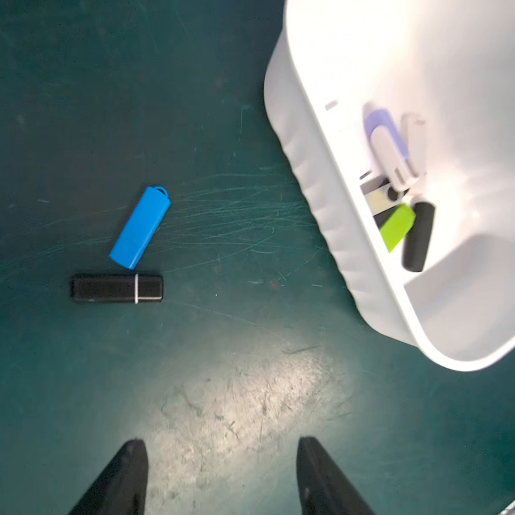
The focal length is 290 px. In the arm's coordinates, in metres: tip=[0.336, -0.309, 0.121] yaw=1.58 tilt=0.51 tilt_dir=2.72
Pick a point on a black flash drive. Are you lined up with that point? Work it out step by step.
Black flash drive: pixel (116, 289)
Spot straight below the gripper: (190, 343)
Offset right in the image: about -0.048 m
Offset up in the image: about 0.036 m
Image right, in the arm's axes = (cos(yaw), sin(yaw)) = (cos(1.58), sin(1.58)) = (-0.009, 1.000)
Image up, in the arm's axes = (-sin(yaw), cos(yaw)) = (-1.000, -0.009)
Move = offset right * image right + offset up * image up = -0.048 * (-0.009, 1.000) + 0.036 * (-1.000, -0.009) = (-0.036, -0.048) m
Target = tip + move = (0.336, -0.309) + (-0.036, -0.048) = (0.300, -0.357) m
Distance to move = sqrt((-0.036)^2 + (-0.048)^2) = 0.060 m
Lined up (within 0.02 m)? 0.060 >= 0.02, so no
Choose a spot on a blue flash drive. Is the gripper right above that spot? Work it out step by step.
Blue flash drive: pixel (140, 228)
Spot straight below the gripper: (190, 343)
Offset right in the image: about -0.033 m
Offset up in the image: about 0.073 m
Image right, in the arm's axes = (cos(yaw), sin(yaw)) = (cos(1.58), sin(1.58)) = (-0.009, 1.000)
Image up, in the arm's axes = (-sin(yaw), cos(yaw)) = (-1.000, -0.009)
Move = offset right * image right + offset up * image up = -0.033 * (-0.009, 1.000) + 0.073 * (-1.000, -0.009) = (-0.073, -0.034) m
Target = tip + move = (0.336, -0.309) + (-0.073, -0.034) = (0.263, -0.343) m
Distance to move = sqrt((-0.073)^2 + (-0.034)^2) = 0.081 m
Lined up (within 0.02 m)? 0.081 >= 0.02, so no
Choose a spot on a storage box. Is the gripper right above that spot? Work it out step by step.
Storage box: pixel (307, 187)
Spot straight below the gripper: (190, 343)
Offset right in the image: about 0.078 m
Offset up in the image: about 0.100 m
Image right, in the arm's axes = (cos(yaw), sin(yaw)) = (cos(1.58), sin(1.58)) = (-0.009, 1.000)
Image up, in the arm's axes = (-sin(yaw), cos(yaw)) = (-1.000, -0.009)
Move = offset right * image right + offset up * image up = 0.078 * (-0.009, 1.000) + 0.100 * (-1.000, -0.009) = (-0.101, 0.077) m
Target = tip + move = (0.336, -0.309) + (-0.101, 0.077) = (0.235, -0.232) m
Distance to move = sqrt((-0.101)^2 + 0.077^2) = 0.127 m
Lined up (within 0.02 m)? 0.127 >= 0.02, so no
